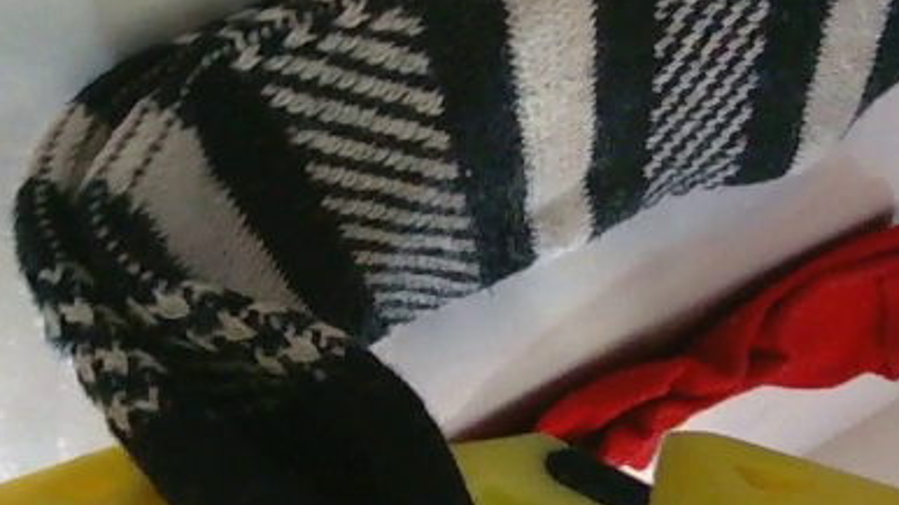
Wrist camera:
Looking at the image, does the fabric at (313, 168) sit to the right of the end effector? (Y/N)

N

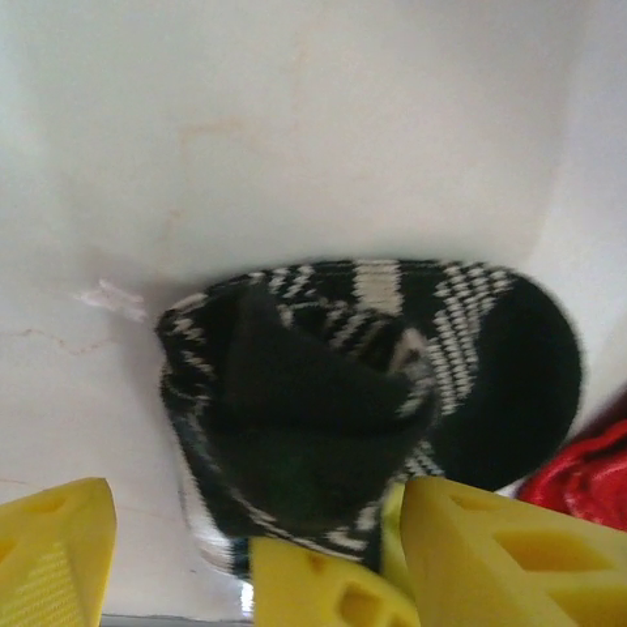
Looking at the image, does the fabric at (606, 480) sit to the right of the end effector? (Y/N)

Y

